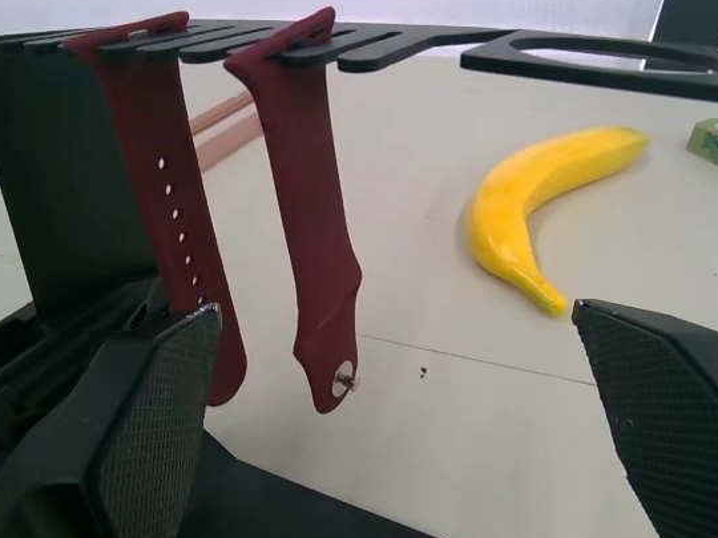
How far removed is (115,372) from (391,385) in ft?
0.602

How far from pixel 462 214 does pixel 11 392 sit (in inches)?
10.86

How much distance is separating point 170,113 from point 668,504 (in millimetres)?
112

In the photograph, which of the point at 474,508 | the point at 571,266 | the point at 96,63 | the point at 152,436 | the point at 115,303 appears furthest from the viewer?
the point at 571,266

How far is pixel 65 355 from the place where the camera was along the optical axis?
4.90 inches

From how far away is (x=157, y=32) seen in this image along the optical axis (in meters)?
0.102

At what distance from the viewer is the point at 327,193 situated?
107 mm

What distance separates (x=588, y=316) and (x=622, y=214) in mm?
268

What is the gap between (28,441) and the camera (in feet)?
0.191

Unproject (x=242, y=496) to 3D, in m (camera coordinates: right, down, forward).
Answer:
(-0.044, 0.087, 0.198)

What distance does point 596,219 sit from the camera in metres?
0.329

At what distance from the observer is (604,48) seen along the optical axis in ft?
0.357

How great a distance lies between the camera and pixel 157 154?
108 millimetres

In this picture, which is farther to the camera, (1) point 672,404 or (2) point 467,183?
(2) point 467,183

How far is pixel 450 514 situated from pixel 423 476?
1.8cm

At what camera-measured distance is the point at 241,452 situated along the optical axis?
218 millimetres

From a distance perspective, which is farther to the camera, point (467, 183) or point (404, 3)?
point (404, 3)

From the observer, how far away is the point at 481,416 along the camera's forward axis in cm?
22.6

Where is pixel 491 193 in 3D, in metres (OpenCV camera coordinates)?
(0.078, -0.045, 0.312)

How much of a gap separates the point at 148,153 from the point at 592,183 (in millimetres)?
328

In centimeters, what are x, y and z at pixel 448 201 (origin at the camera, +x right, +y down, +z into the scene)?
(6.0, -4.6, 35.2)

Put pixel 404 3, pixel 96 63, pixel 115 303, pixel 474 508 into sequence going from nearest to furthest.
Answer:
pixel 96 63 → pixel 115 303 → pixel 474 508 → pixel 404 3

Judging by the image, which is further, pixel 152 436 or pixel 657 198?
pixel 657 198
